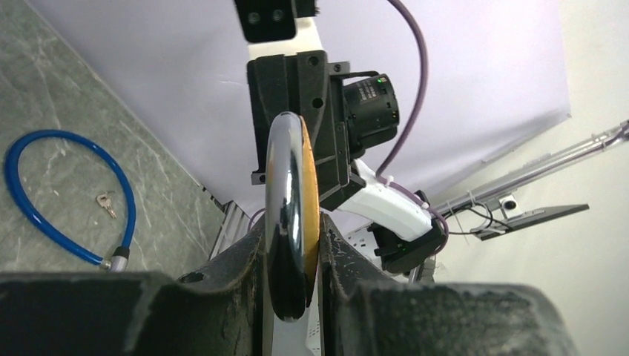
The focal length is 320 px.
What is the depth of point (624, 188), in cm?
109.0
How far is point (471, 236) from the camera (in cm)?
118.4
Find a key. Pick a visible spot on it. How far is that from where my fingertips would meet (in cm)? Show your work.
Where the fingertips would meet: at (300, 217), depth ≈ 14.9 cm
Key: at (103, 199), depth ≈ 51.7 cm
Forward = object depth − fingertip depth = 51.7 − 14.9 = 36.8 cm
Right of the fingertips ≈ -33.7 cm
Down from the fingertips ≈ 1.5 cm
Total distance = √(forward² + right² + down²) = √(36.8² + (-33.7)² + 1.5²) = 49.9 cm
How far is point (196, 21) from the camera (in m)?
0.626
